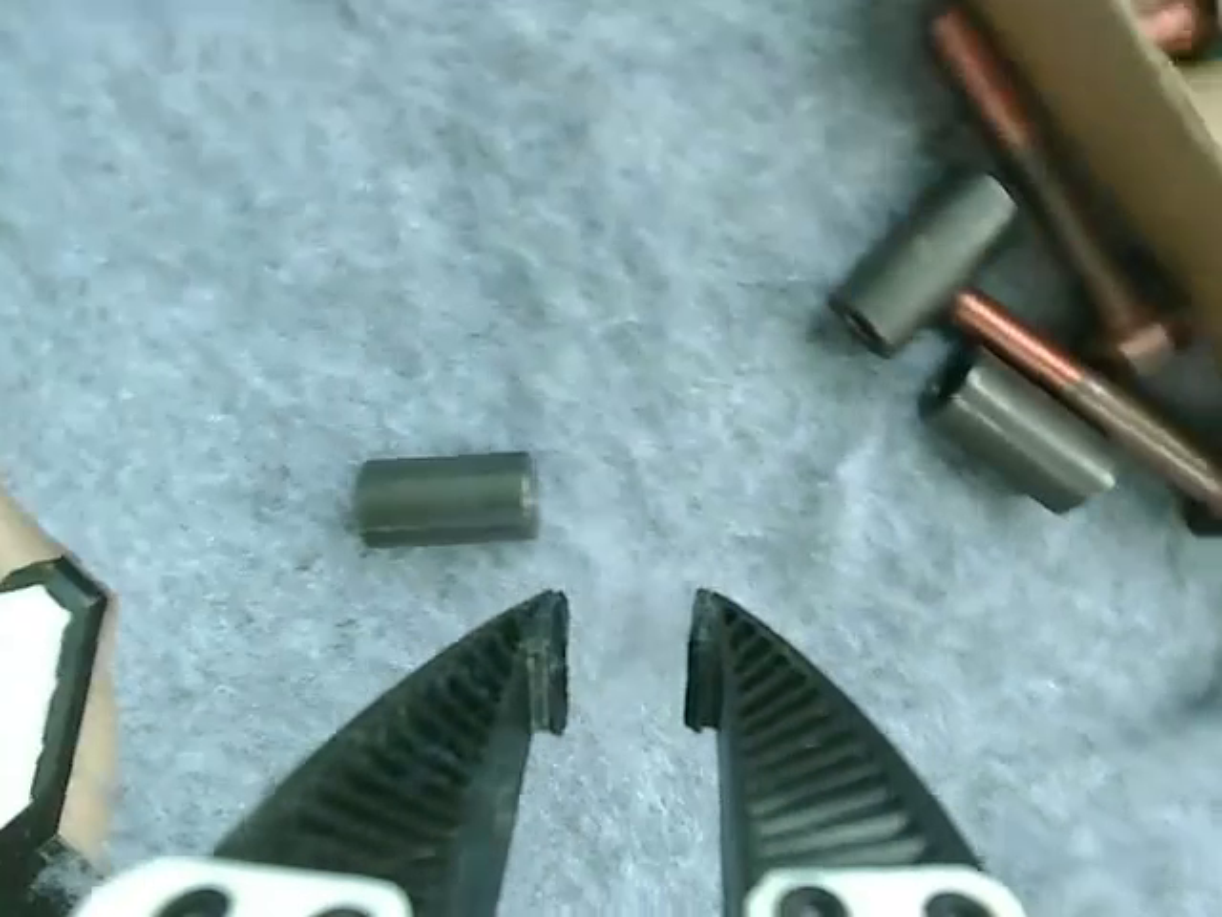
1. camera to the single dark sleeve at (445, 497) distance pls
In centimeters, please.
16.7
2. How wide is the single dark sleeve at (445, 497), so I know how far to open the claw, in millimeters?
17
